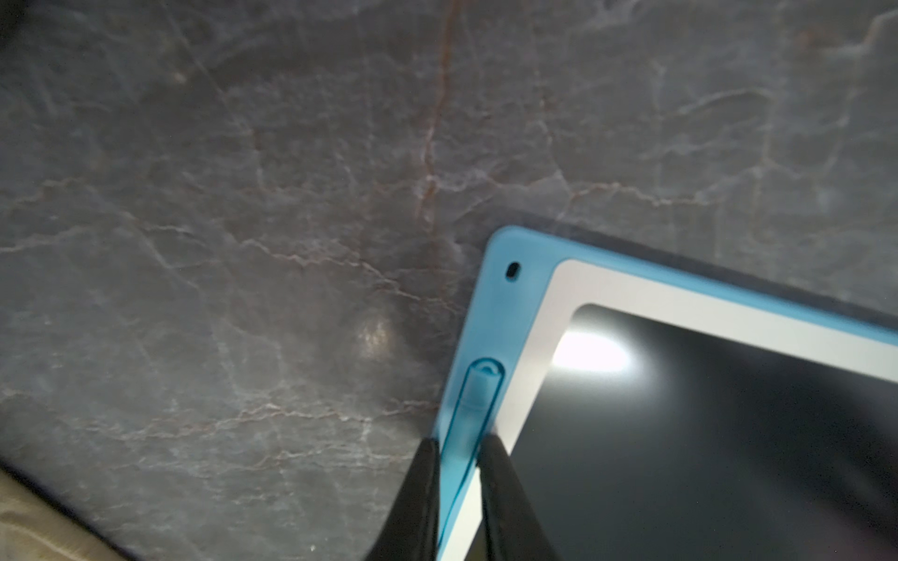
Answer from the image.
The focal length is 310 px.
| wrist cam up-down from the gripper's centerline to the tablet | 0.8 in up. |
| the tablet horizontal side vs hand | Right. |
